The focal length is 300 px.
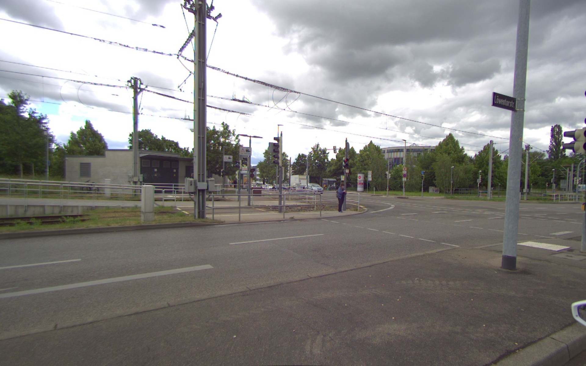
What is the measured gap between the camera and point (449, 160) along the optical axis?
181 feet

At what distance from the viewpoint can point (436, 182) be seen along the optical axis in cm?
5600

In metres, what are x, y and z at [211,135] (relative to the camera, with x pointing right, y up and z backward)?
(-8.65, 4.94, -30.94)

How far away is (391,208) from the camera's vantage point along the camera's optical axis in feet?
59.6

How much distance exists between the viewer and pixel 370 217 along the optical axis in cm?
1285

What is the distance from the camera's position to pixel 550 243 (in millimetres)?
7742

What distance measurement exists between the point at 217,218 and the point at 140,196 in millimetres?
2649

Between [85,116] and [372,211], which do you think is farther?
[85,116]

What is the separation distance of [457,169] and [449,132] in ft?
41.8

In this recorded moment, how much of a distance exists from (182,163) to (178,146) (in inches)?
1214

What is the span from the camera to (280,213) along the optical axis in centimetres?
1360

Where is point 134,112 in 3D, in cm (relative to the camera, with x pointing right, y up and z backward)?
(-1181, 517, -2206)

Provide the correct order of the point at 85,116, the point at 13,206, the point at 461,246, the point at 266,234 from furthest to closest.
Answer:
the point at 85,116 > the point at 13,206 > the point at 266,234 > the point at 461,246

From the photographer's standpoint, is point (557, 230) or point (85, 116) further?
point (85, 116)

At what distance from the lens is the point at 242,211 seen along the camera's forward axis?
14.0 m

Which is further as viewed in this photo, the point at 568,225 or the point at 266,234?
the point at 568,225

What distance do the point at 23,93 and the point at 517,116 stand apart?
33.6m

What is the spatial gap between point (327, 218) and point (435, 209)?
8.77 metres

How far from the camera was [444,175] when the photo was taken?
5555 cm

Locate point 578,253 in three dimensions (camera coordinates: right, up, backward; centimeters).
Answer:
(630, -147, -669)

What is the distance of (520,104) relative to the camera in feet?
16.1

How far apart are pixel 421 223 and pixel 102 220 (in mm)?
11266

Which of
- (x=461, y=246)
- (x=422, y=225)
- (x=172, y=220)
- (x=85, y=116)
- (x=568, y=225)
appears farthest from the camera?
(x=85, y=116)
